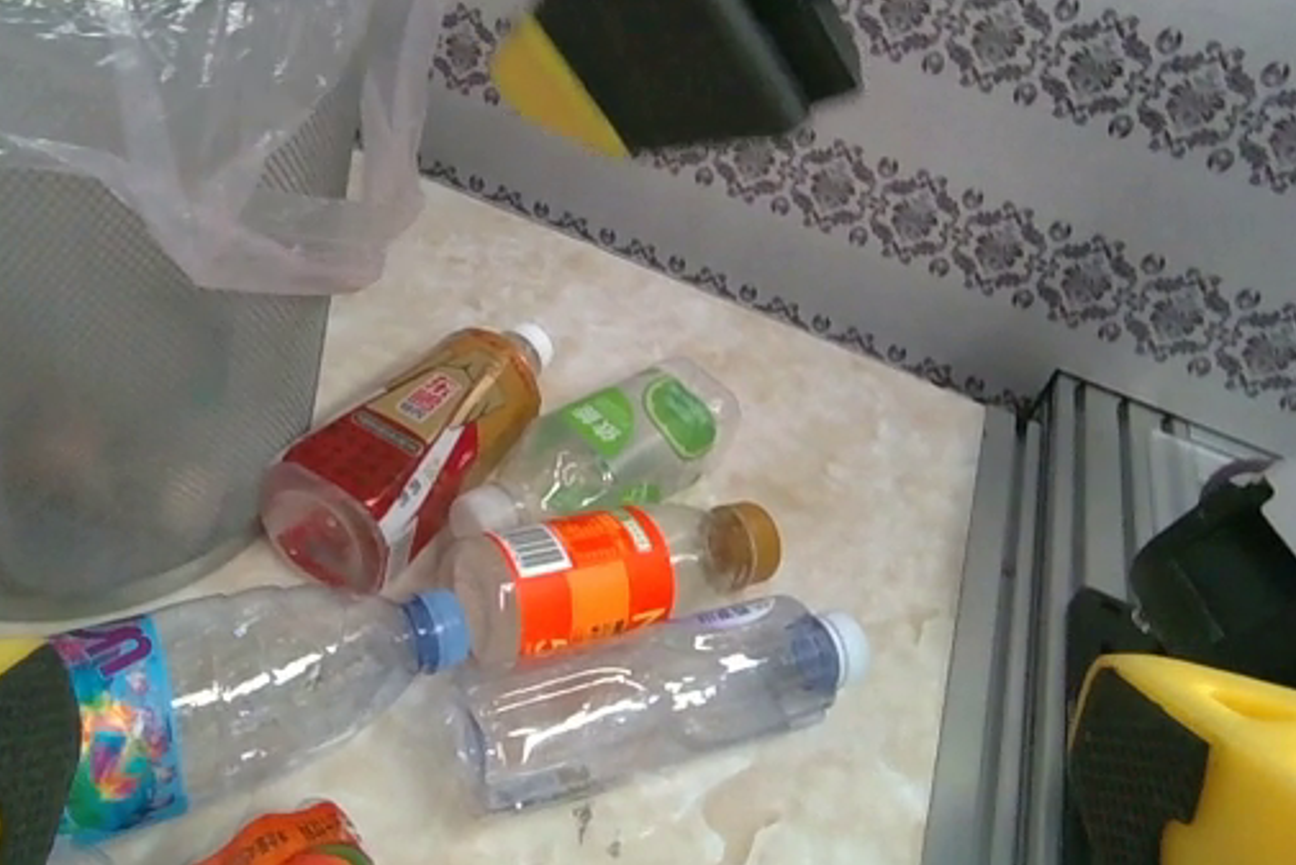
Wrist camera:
If the blue-capped bottle @ (558, 730) were mistakenly moved to exactly where the orange bottle @ (358, 494) is, would it shift to the right or left?
Left.

The gripper is over the blue-capped bottle @ (558, 730) and must go to the orange bottle @ (358, 494). Which way across the image should it move, right or left?
Left.

If you crop this photo from the top edge downward, is the blue-capped bottle @ (558, 730) the last of the two to be cut away, compared with the orange bottle @ (358, 494)?
Yes.

